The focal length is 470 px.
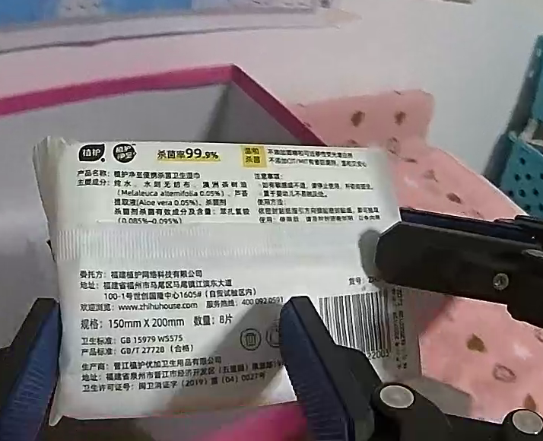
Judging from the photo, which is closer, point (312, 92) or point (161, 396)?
point (161, 396)

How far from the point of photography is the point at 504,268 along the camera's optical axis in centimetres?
11.4

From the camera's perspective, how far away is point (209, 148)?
0.440 ft

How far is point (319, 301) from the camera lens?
0.13 metres

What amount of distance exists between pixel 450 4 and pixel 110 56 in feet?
1.43

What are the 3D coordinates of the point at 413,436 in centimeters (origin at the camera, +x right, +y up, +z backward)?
(2.6, -3.6, -7.2)

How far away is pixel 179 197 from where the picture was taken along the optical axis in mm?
126

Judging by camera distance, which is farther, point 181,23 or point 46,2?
point 181,23

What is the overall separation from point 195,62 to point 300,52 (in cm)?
11.5

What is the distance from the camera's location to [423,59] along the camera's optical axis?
0.56 metres

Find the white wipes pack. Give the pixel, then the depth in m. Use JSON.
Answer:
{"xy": [227, 267], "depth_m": 0.125}

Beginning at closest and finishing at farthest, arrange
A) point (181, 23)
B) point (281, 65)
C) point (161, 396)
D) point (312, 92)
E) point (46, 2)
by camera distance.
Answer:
point (161, 396) < point (46, 2) < point (181, 23) < point (281, 65) < point (312, 92)

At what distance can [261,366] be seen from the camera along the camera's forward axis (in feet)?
0.40

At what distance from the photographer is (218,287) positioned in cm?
12.2

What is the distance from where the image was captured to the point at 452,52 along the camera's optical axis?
0.59 metres

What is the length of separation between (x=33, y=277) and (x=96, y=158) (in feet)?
0.68

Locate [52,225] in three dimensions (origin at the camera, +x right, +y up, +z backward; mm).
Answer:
(-57, -2, -113)
